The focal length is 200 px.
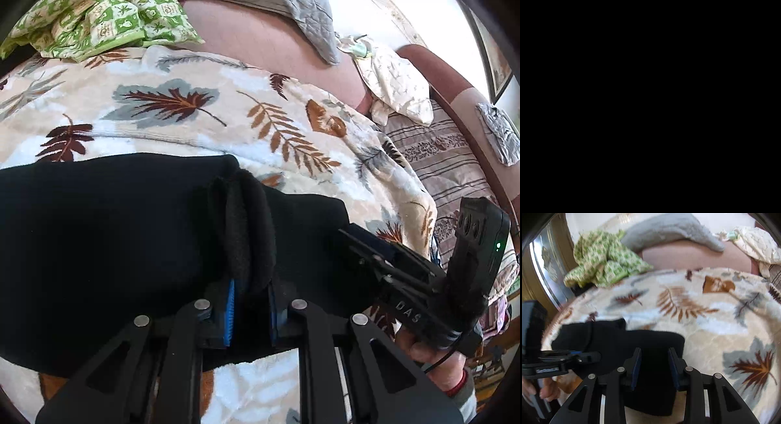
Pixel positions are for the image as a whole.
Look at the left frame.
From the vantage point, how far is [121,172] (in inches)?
4.44

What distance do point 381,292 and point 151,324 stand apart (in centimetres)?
13.4

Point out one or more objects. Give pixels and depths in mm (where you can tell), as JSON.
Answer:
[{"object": "grey quilted cloth", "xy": [312, 26]}, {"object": "leaf-print blanket", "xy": [200, 108], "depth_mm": 221}, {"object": "green checked cloth", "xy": [97, 29]}]

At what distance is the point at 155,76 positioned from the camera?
0.218 meters

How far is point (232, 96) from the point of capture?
0.266 m

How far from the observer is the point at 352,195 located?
0.270 meters

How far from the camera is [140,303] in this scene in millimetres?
88

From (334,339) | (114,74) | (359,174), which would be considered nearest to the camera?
(334,339)

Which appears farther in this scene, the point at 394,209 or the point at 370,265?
the point at 394,209

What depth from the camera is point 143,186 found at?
115 mm

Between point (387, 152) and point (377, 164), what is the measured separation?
20.2cm

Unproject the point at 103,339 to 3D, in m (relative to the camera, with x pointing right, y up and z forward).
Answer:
(-0.081, -0.069, 0.071)

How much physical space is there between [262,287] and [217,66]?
373 mm

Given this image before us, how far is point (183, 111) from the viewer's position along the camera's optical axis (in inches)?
8.03

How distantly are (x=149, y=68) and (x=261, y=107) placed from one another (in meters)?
0.194

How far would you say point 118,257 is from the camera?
0.299 ft

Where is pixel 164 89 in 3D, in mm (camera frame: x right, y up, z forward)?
(-115, 166, 212)
